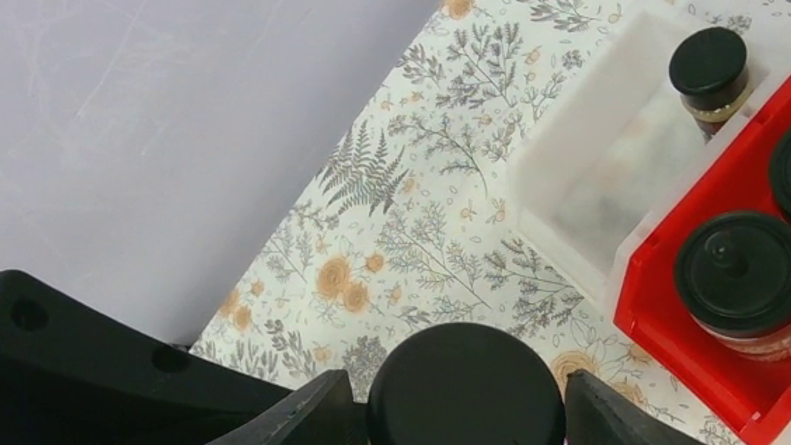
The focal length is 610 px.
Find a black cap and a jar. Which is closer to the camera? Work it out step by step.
Black cap: pixel (463, 407), depth ~ 12.5 cm
Jar: pixel (748, 291), depth ~ 29.1 cm
Compare the depths: 12.5 < 29.1
Closer: black cap
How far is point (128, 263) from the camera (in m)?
0.656
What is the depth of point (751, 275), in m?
0.291
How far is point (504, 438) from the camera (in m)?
0.122
